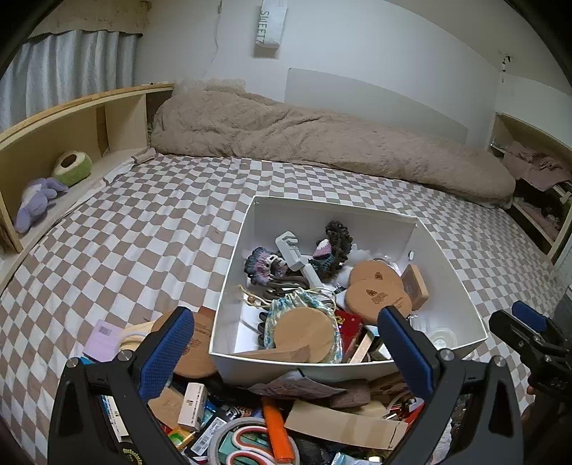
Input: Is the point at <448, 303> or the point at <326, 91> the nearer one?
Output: The point at <448, 303>.
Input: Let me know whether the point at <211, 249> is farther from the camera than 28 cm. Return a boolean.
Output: True
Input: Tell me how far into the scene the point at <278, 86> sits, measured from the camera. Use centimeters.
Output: 87.7 cm.
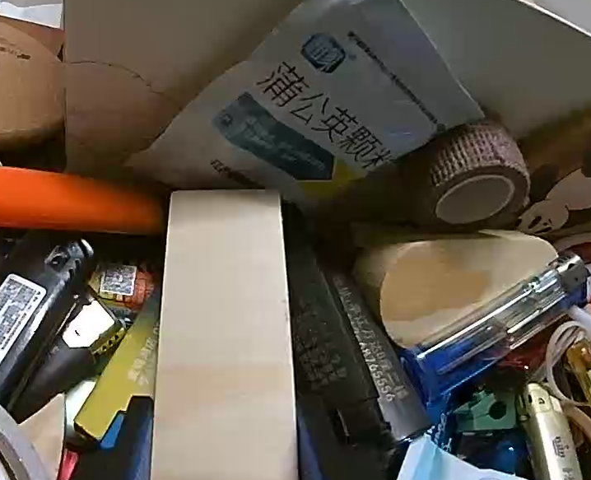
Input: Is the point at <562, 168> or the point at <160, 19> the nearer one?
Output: The point at <160, 19>.
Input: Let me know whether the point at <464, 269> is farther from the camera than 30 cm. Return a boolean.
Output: False
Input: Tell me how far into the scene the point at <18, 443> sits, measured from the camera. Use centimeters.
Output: 8.7 cm.
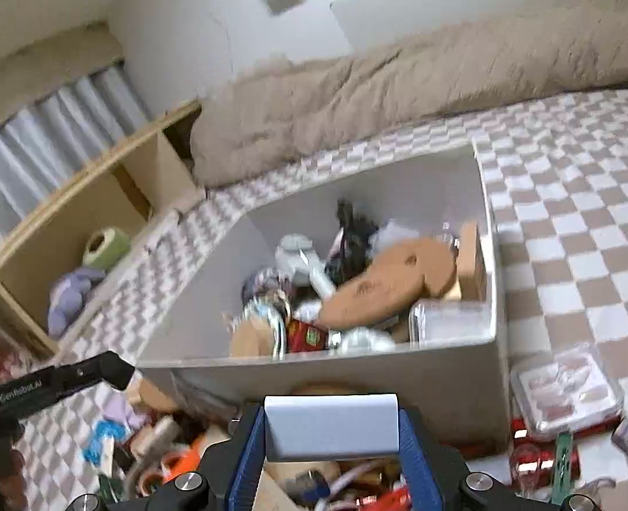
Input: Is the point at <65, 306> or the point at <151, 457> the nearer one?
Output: The point at <151, 457>.
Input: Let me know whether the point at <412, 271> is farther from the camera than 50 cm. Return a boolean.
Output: False
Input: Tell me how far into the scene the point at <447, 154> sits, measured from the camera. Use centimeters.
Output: 34.2 cm.
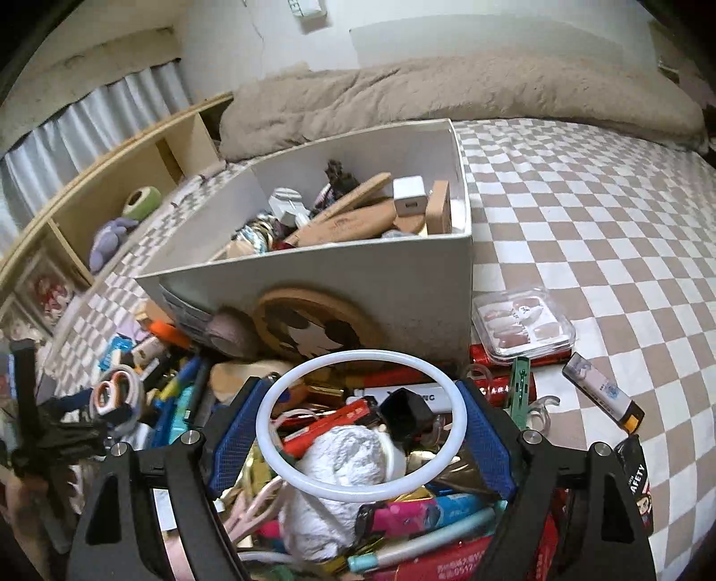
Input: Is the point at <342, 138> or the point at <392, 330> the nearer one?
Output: The point at <392, 330>.
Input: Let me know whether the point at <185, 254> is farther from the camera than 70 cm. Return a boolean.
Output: False
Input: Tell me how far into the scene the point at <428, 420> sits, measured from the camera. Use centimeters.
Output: 13.7 cm.
